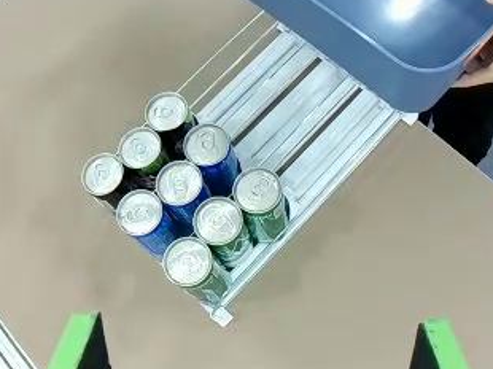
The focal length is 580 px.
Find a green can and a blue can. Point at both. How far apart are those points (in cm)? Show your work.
Green can: at (260, 196), depth ≈ 60.2 cm
Blue can: at (207, 142), depth ≈ 63.1 cm
Offset in the image plane ≈ 8.1 cm
Depth offset = 63.1 − 60.2 = 2.9 cm
Straight-line distance = √(offset in the image plane² + depth offset²) = √(8.1² + 2.9²) = 8.6 cm
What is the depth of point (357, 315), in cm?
67.7
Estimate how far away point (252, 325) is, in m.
0.690
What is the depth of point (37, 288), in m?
0.743
